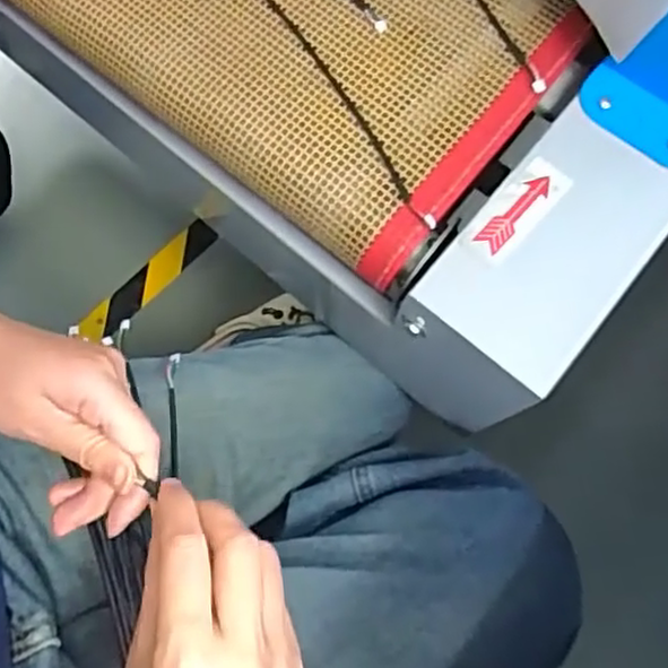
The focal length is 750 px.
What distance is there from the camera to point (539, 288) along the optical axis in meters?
0.417

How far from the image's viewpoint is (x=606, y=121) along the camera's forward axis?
446 millimetres

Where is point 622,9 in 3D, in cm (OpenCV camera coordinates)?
(15.8, -18.1, 41.1)

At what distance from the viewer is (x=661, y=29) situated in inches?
15.86

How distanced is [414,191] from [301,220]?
7.4cm

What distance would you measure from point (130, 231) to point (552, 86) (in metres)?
0.729

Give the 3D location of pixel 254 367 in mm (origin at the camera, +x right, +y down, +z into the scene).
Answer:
(-59, 21, 549)

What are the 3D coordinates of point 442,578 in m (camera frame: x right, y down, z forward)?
(0.058, 0.133, 0.465)

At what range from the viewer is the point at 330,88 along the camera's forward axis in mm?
457

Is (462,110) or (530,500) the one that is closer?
(462,110)

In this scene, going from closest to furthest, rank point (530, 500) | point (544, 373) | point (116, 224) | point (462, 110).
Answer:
point (544, 373)
point (462, 110)
point (530, 500)
point (116, 224)

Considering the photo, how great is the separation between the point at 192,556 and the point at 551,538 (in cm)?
28.5

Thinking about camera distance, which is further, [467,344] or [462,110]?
[462,110]

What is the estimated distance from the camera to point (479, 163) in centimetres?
44.6

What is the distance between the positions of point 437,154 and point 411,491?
22.7 centimetres

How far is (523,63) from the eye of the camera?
1.534 ft

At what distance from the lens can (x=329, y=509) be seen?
0.536m

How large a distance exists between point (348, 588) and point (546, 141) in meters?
0.284

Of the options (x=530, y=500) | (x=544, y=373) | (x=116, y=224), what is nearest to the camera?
(x=544, y=373)

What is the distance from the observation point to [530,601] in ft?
1.606

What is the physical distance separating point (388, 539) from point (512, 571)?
2.84 inches

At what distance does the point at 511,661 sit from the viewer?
48.3cm

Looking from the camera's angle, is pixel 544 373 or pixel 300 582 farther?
pixel 300 582
